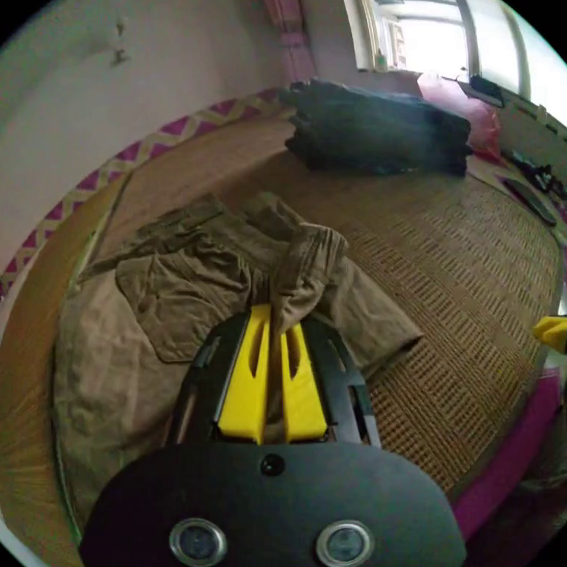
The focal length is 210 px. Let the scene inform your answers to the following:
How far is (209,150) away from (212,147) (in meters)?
0.08

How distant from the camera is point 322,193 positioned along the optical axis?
511 mm

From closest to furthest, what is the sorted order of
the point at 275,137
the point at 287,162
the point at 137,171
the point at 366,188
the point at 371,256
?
1. the point at 371,256
2. the point at 366,188
3. the point at 287,162
4. the point at 275,137
5. the point at 137,171

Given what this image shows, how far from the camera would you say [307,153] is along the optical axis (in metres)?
0.64

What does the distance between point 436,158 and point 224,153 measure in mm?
951

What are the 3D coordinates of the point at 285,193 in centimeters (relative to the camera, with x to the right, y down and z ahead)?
(0.6, -24.5, 54.6)

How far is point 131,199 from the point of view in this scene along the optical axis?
0.91 metres

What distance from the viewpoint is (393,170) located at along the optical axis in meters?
0.53

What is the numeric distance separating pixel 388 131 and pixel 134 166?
7.338ft

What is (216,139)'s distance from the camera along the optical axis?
1273 mm

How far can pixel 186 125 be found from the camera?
167.6 centimetres

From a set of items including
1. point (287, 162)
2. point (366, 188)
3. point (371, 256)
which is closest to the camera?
point (371, 256)

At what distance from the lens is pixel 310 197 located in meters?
0.51

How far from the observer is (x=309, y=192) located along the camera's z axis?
0.53 m

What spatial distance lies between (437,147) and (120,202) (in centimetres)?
145.7

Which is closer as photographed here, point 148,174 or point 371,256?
point 371,256

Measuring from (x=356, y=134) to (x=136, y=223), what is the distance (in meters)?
0.82

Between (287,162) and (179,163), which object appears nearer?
(287,162)

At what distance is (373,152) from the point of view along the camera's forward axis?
51.0cm

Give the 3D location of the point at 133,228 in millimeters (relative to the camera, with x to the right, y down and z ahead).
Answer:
(-567, -222, 668)

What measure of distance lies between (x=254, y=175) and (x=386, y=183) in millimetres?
429

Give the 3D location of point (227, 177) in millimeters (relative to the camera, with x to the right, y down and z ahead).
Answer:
(-210, -404, 727)

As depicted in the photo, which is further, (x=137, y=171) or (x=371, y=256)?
(x=137, y=171)
